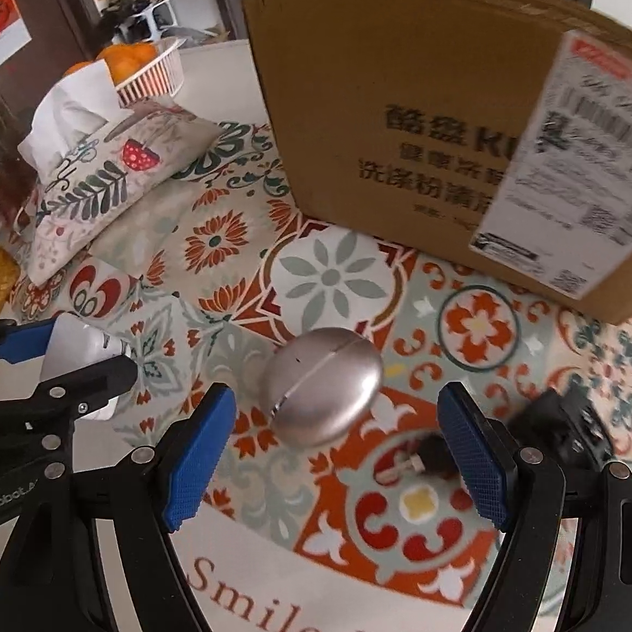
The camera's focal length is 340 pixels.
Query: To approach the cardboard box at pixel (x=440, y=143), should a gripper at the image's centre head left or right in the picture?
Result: right
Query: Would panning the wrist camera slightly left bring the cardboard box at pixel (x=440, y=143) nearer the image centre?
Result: no
